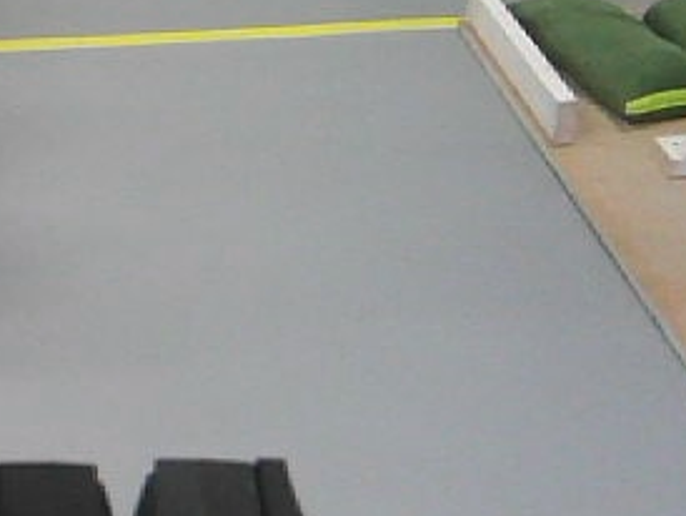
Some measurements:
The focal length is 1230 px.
Which of the spot at (361, 18) or the spot at (163, 159) is the shorter distance from the camera?
A. the spot at (163, 159)
B. the spot at (361, 18)
=> A. the spot at (163, 159)
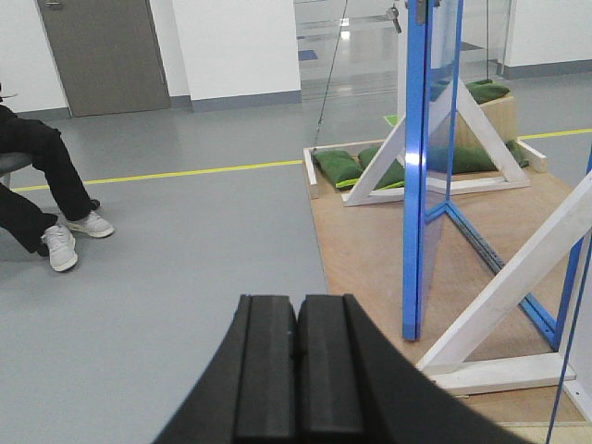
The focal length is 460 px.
Which of the wooden platform at (362, 240) or the blue door at (413, 204) is the shorter distance from the camera?
A. the blue door
B. the wooden platform
=> A. the blue door
